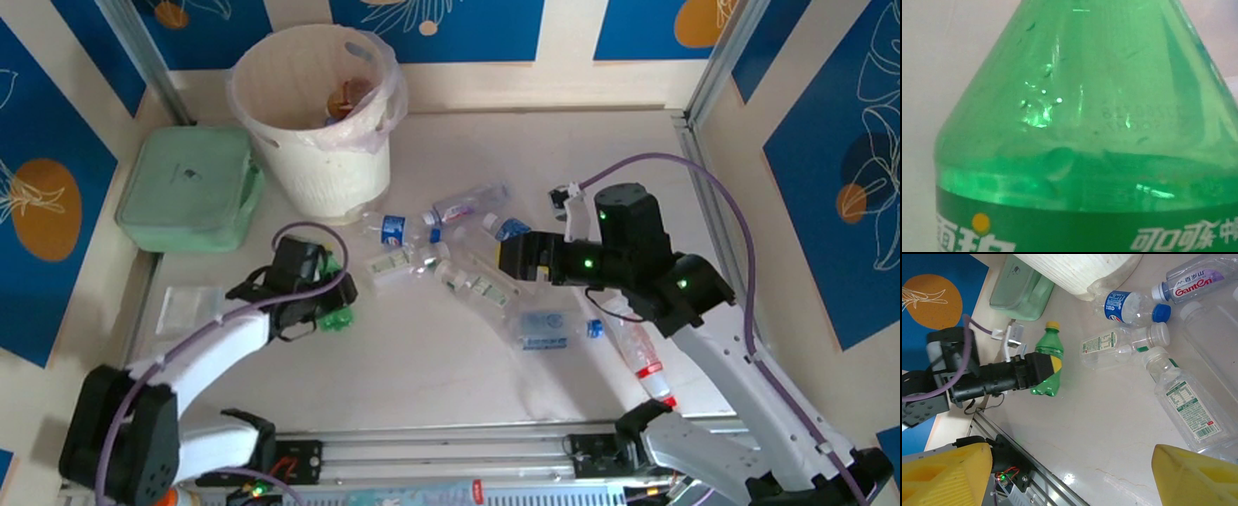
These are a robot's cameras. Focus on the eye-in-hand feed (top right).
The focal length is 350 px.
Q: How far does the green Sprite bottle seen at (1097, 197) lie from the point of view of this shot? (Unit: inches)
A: 1.8 in
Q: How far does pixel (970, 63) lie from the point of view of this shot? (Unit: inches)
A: 5.4 in
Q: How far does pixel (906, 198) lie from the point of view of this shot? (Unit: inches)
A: 5.0 in
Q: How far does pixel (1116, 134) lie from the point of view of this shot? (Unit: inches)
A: 2.0 in
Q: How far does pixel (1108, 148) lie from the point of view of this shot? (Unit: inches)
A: 1.9 in
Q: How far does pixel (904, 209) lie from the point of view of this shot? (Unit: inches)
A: 5.0 in
